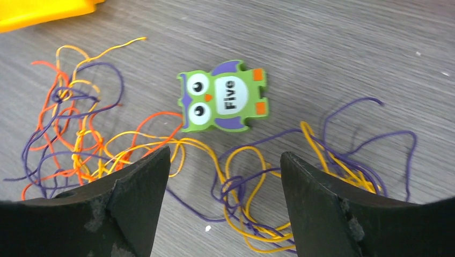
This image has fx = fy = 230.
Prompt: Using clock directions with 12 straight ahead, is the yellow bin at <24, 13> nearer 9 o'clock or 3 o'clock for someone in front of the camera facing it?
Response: 3 o'clock

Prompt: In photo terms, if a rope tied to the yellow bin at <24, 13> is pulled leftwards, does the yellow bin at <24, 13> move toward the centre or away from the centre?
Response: Away from the centre

